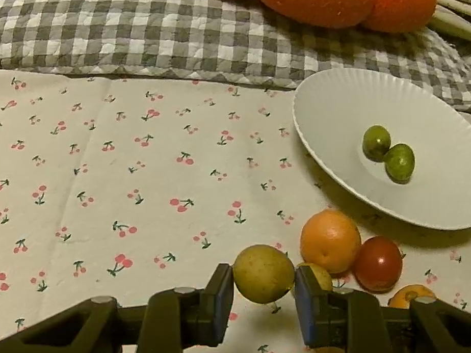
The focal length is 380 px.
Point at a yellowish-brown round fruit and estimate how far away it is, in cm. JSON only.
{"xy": [262, 270], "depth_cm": 14.4}
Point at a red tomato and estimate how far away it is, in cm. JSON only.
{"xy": [378, 264], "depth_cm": 24.4}
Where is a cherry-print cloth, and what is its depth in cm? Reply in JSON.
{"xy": [47, 192], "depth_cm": 25.6}
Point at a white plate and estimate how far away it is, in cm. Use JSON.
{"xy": [452, 190], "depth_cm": 32.3}
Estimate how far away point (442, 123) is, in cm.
37.6
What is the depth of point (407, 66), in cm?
43.0
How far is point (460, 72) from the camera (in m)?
0.46
